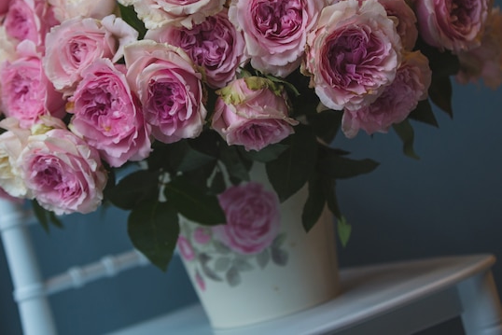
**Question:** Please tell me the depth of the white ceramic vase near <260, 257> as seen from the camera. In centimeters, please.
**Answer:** Roughly 118.5 centimeters.

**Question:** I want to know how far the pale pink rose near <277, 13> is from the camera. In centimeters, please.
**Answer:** Maybe 101.7 centimeters.

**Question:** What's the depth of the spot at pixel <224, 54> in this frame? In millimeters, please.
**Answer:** The camera is 1029 millimeters from the spot at pixel <224, 54>.

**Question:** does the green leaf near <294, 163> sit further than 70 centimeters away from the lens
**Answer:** yes

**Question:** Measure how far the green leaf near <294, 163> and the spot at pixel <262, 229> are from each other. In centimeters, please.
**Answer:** Looks like 10.0 centimeters.

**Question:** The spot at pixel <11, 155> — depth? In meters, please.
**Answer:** Depth: 1.064 meters.

